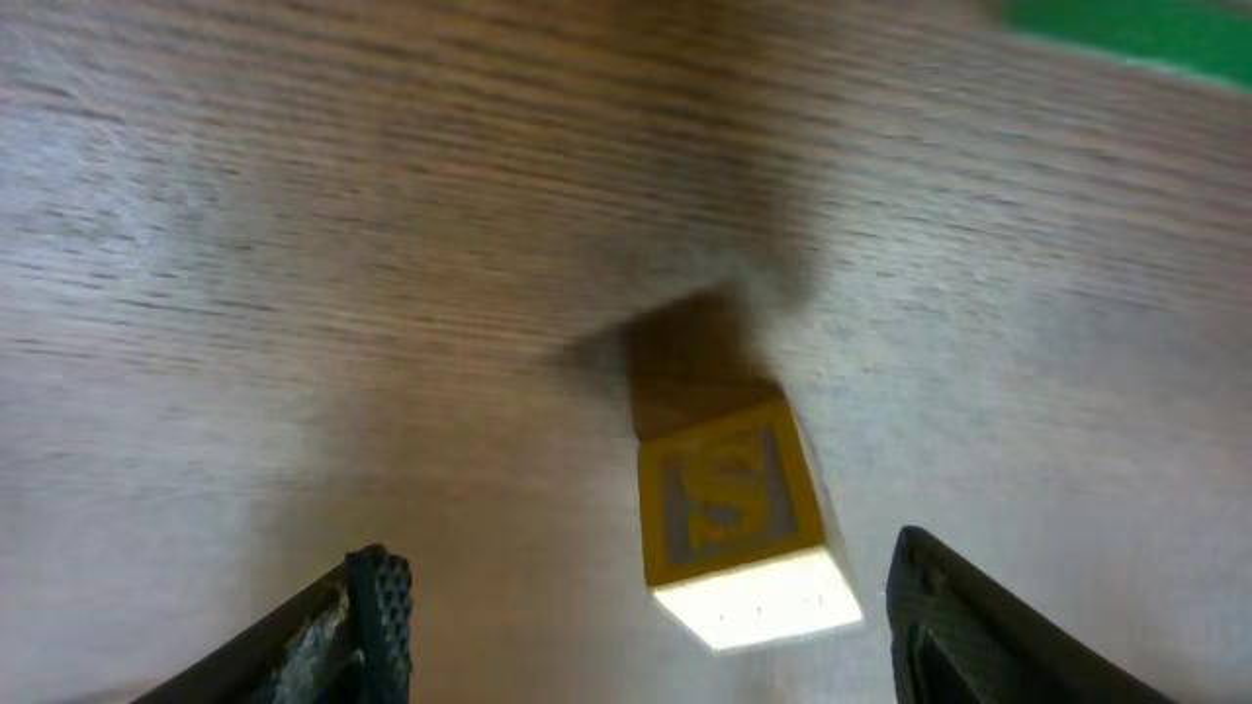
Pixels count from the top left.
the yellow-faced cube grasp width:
30 mm
